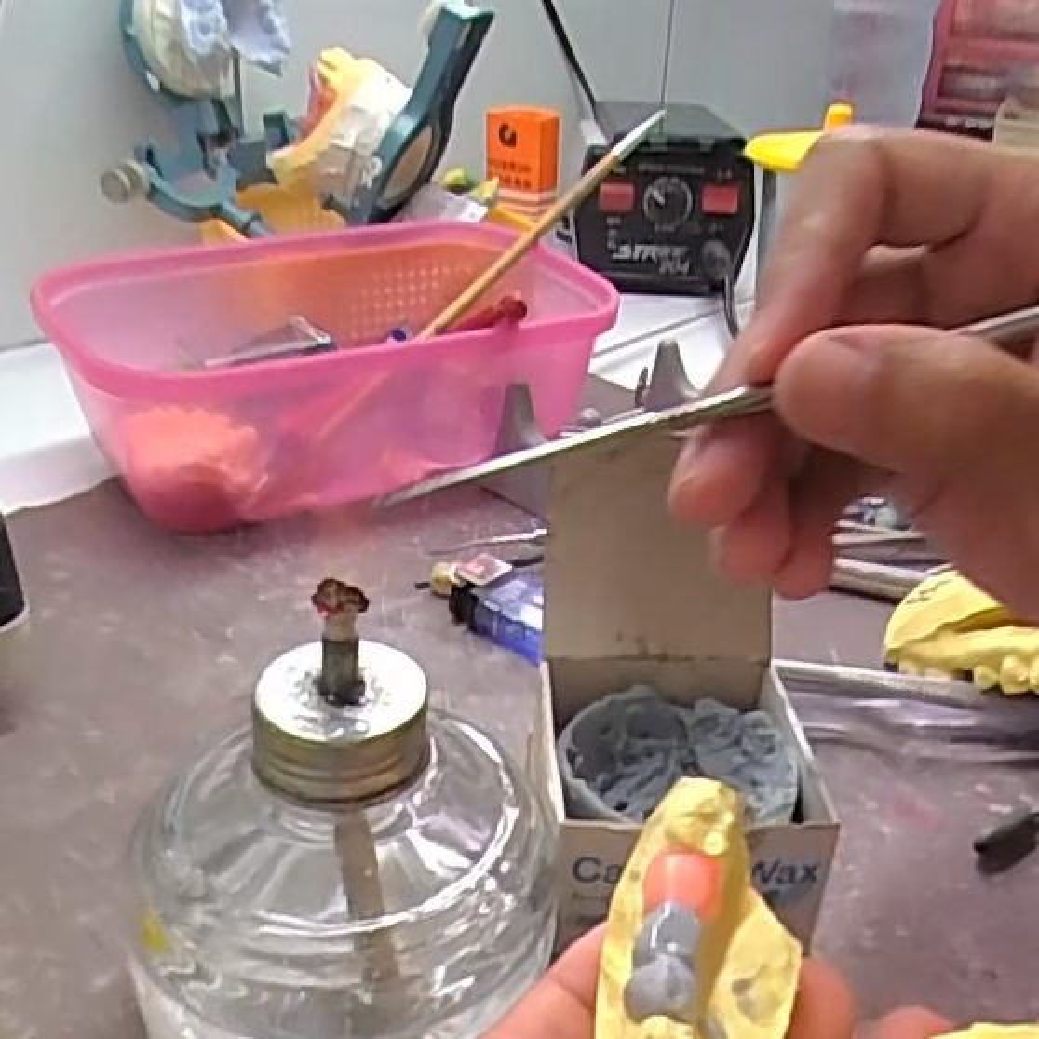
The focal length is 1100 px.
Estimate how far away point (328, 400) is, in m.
0.377
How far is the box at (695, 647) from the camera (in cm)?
23.2
